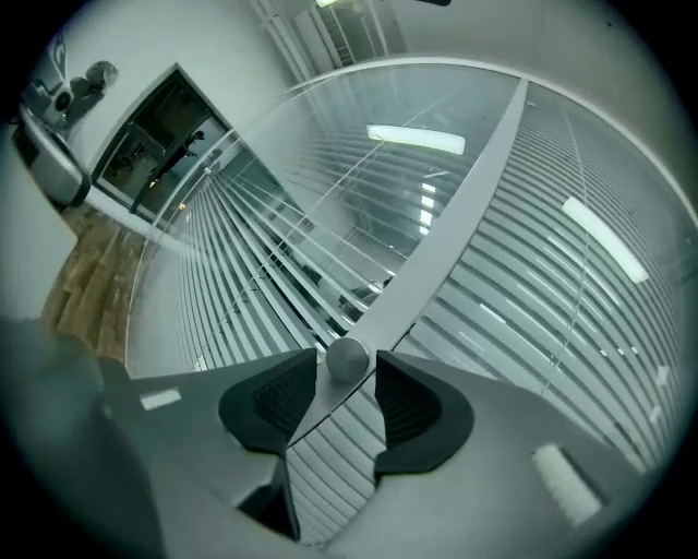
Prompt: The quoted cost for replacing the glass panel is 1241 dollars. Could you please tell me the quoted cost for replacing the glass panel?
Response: The quoted cost is 1241 dollars.

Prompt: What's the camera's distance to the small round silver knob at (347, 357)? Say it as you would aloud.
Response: Eleven centimetres

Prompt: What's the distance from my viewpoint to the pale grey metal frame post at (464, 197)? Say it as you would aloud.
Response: Thirteen centimetres

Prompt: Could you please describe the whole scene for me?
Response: A wide fisheye view shows a gripper with black-padded fingers near a round silver knob. Behind it are glass panels with pale horizontal slats and bright light reflections, divided by a pale grey post. On the left there are a brown floor and a dark opening or window in a white wall.

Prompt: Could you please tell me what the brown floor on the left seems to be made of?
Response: Wood or wood-look planks

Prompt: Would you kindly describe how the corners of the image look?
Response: Dark, with heavy vignetting

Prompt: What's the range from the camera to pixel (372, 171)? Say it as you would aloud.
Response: Twenty-three centimetres

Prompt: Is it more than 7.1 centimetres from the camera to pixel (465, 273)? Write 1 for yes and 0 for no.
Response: 1

